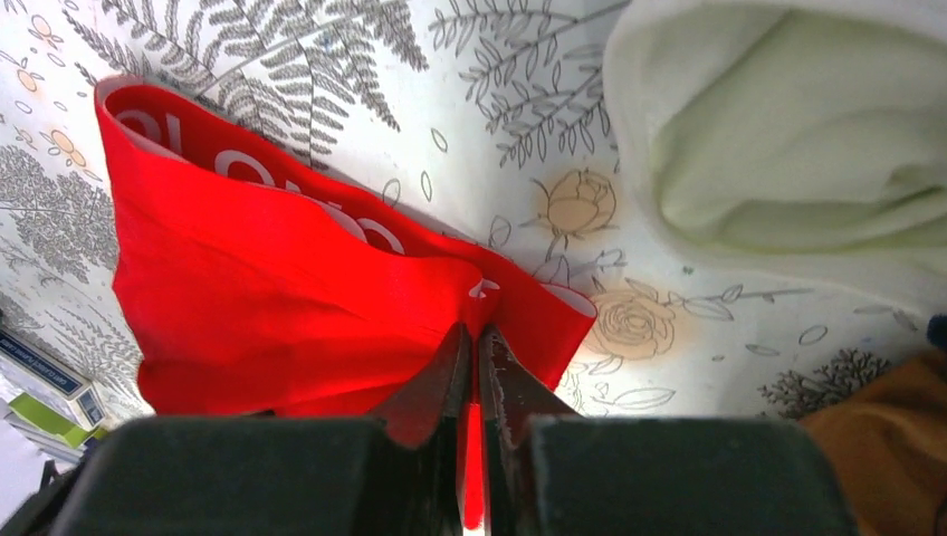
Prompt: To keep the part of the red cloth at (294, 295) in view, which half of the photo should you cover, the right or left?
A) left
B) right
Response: B

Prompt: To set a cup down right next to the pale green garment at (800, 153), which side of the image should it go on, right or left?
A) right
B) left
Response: A

